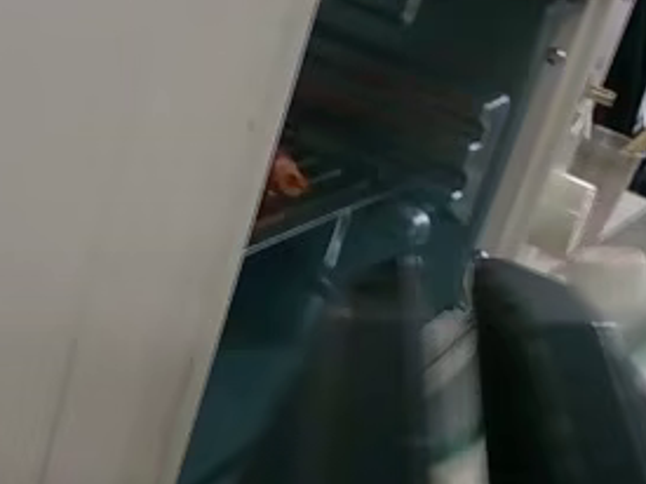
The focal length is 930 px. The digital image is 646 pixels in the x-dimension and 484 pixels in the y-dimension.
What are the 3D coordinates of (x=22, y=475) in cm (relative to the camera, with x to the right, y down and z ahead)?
(-5.7, 4.5, 18.0)

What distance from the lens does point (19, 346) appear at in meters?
0.171

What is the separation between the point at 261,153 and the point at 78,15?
3.7cm

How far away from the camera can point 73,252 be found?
6.30 inches

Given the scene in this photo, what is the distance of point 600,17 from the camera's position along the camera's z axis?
0.387 metres

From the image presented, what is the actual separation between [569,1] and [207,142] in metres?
0.279

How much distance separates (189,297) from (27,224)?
3.3 centimetres

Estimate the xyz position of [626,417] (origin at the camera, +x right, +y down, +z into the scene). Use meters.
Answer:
(0.022, 0.013, 0.067)

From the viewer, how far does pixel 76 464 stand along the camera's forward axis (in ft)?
0.565

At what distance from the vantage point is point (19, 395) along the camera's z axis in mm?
174

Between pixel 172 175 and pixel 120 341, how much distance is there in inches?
1.26

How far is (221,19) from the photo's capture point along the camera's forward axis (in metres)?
0.138

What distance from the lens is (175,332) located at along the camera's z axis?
0.509 feet

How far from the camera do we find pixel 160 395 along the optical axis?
0.525ft

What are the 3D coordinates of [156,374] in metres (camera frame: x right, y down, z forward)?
(-0.028, 0.022, 0.159)

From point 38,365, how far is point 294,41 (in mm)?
78

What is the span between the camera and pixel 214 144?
0.472ft
